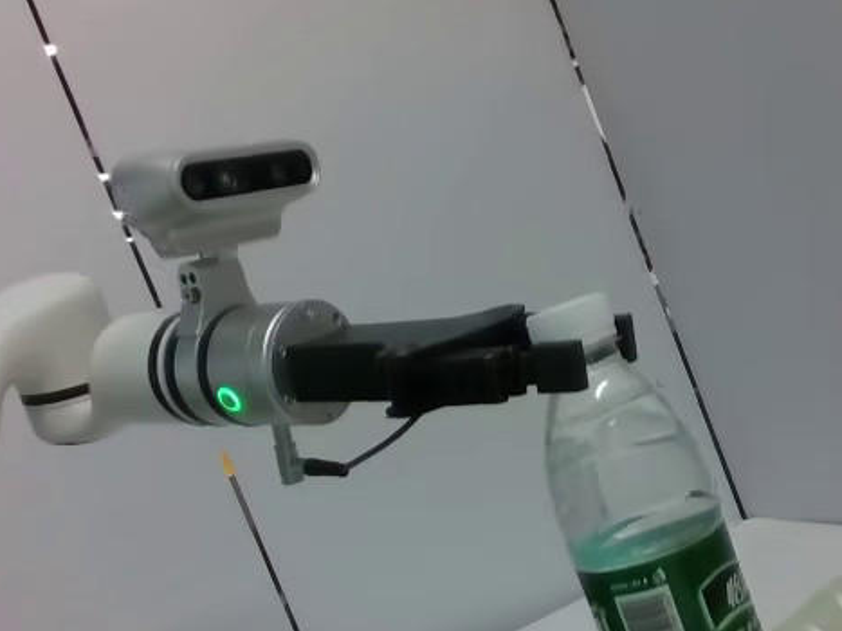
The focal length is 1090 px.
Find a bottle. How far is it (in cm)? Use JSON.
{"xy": [630, 480], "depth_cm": 42.3}
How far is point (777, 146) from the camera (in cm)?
78.4
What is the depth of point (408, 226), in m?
0.936
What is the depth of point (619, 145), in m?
0.972
